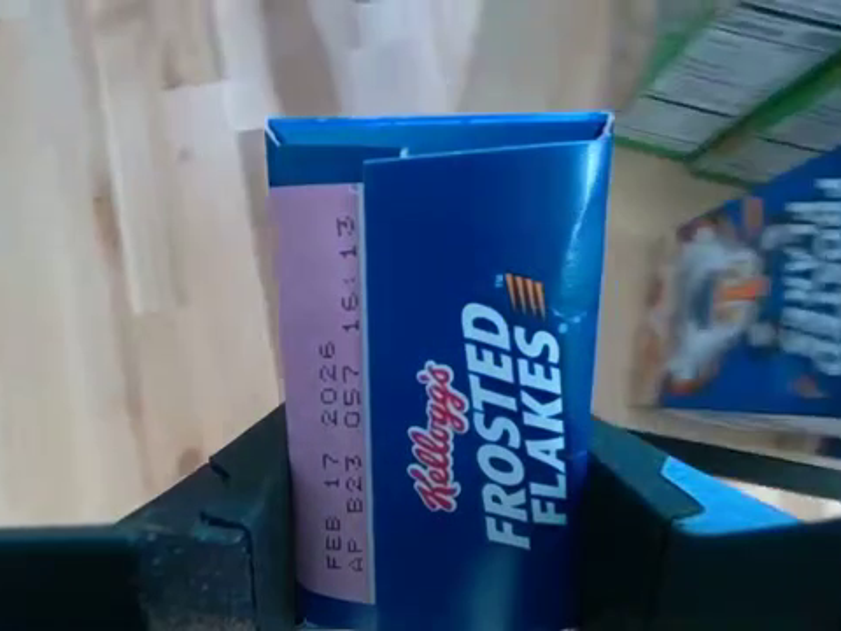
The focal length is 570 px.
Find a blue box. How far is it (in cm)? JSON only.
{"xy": [477, 190], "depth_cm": 6.1}
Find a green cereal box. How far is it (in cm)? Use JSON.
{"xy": [738, 49], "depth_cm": 17.7}
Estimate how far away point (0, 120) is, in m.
0.388
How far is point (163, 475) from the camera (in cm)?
36.1
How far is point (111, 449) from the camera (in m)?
0.362
